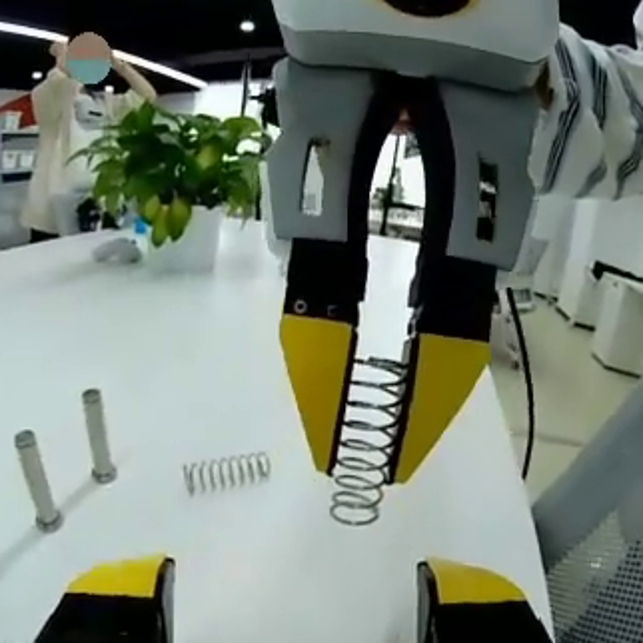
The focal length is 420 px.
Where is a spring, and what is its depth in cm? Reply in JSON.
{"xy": [238, 470], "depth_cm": 26.1}
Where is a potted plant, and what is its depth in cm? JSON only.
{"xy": [184, 170], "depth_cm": 64.4}
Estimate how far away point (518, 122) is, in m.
0.102
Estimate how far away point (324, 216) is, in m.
0.113
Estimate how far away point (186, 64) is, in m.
4.441
